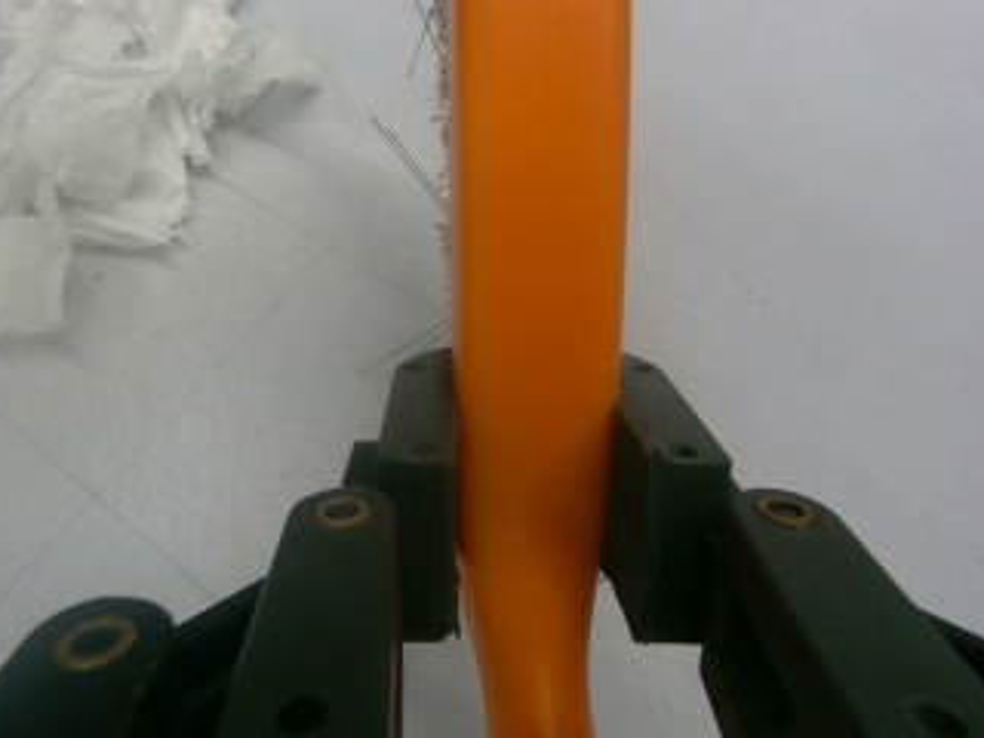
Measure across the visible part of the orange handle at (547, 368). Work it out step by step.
Real size: about 2.1 cm
Edge pixels: (456, 368), (619, 368)
Apparent size = 619 - 456 = 163 px
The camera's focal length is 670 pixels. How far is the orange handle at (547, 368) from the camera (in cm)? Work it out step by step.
Distance = focal length * real size / apparent size = 670 * 2.1 / 163 = 8.6 cm
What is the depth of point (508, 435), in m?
0.09
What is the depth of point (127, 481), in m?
0.17
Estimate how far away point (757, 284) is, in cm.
19.2
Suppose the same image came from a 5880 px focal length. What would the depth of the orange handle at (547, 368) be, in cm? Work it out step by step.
Distance = focal length * real size / apparent size = 5880 * 2.1 / 163 = 75.8 cm
